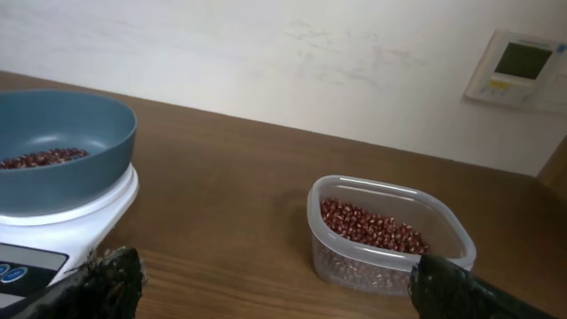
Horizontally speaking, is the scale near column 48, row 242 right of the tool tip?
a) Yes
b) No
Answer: b) No
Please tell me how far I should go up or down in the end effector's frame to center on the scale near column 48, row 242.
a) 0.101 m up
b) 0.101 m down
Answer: b) 0.101 m down
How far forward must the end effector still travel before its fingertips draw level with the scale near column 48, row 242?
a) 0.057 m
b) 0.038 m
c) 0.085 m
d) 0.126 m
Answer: d) 0.126 m
